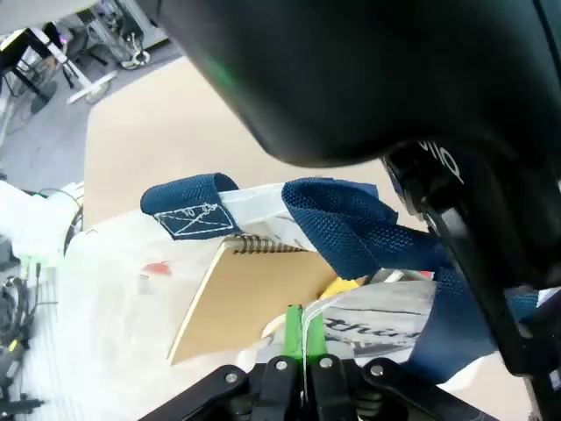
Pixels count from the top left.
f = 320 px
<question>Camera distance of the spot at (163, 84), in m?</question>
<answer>0.533 m</answer>
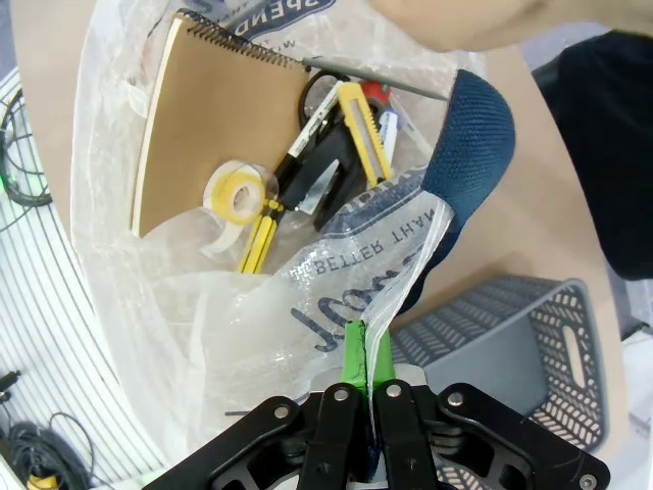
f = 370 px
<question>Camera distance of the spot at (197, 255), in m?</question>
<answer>0.376 m</answer>
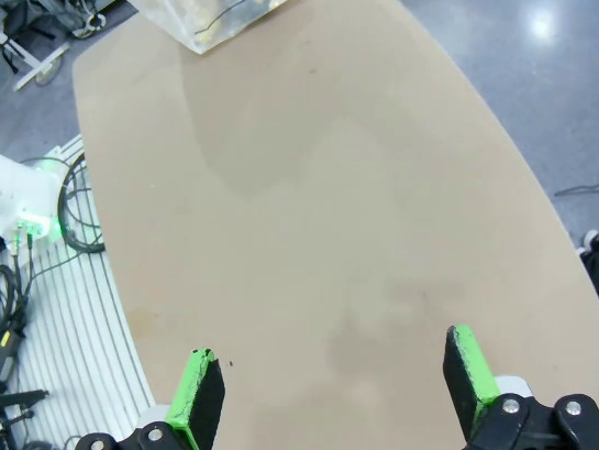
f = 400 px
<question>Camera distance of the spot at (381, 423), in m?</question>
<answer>0.425 m</answer>
